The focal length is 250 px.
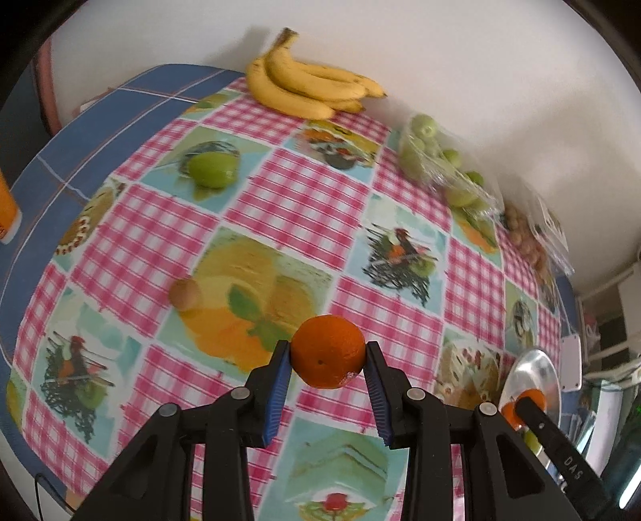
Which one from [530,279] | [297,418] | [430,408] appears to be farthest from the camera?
[530,279]

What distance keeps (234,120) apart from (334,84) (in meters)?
0.15

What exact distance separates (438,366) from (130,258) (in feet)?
1.03

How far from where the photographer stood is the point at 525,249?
1.158 ft

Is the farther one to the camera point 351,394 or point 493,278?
point 493,278

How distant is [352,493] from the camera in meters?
0.15

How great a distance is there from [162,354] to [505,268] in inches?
17.72

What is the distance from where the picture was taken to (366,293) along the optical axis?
0.23m

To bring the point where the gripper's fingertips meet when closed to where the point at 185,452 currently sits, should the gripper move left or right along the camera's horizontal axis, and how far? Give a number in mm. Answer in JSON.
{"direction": "left", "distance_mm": 42}

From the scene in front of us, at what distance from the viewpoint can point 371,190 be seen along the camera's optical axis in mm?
280

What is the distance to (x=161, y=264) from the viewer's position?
0.18m

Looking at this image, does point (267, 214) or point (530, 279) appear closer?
point (267, 214)

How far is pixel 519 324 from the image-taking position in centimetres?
28.7

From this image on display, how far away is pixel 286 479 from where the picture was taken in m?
0.14

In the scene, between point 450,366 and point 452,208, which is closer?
point 450,366

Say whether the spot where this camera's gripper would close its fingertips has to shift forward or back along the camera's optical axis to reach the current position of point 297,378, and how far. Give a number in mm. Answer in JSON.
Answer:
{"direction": "forward", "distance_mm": 50}

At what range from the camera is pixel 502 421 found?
5.2 centimetres

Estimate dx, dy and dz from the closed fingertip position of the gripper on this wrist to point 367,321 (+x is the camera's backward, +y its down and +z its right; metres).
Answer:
(-0.085, 0.000, 0.038)

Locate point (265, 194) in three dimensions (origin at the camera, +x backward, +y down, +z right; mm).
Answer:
(-235, -89, -60)

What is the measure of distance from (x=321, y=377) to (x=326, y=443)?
106mm

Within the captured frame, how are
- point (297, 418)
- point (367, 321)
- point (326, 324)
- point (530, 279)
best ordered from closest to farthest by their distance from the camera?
point (326, 324), point (297, 418), point (367, 321), point (530, 279)

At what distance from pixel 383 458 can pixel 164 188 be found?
332mm

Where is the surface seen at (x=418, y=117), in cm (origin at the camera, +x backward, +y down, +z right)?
(-29.6, -25.2, 14.2)

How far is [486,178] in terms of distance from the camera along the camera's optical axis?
33.6 centimetres

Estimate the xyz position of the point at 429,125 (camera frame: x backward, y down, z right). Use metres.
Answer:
(-0.292, -0.236, 0.157)

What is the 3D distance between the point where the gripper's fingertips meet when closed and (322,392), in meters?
0.07

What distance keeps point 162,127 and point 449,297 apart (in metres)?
0.43
